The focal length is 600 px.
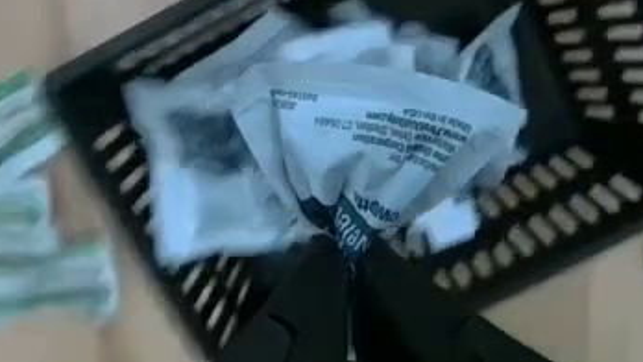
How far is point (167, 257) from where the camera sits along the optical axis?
0.164 metres

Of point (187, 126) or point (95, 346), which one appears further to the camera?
point (95, 346)

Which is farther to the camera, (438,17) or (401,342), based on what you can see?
(438,17)

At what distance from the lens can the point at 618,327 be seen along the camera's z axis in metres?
0.231

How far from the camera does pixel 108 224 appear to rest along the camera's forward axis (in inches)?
8.22

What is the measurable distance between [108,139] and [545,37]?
0.142 meters

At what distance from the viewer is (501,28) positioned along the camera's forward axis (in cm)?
19.2

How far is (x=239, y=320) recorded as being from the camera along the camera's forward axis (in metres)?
0.183

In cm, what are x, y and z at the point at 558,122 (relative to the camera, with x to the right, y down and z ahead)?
(8.0, -2.0, 20.6)

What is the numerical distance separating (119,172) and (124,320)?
81mm

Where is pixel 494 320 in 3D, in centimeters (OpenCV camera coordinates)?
(6.3, 5.1, 22.5)

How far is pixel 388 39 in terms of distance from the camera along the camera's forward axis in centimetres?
17.9

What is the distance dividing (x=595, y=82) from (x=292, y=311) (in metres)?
0.151

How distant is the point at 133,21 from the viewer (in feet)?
0.629

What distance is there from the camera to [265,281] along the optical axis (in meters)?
0.193

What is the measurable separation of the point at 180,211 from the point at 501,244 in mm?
95

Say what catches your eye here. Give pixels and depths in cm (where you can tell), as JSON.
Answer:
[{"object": "black tray", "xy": [616, 91], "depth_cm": 18.3}, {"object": "crumpled white sachet", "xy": [379, 144]}]

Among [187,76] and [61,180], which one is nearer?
[187,76]
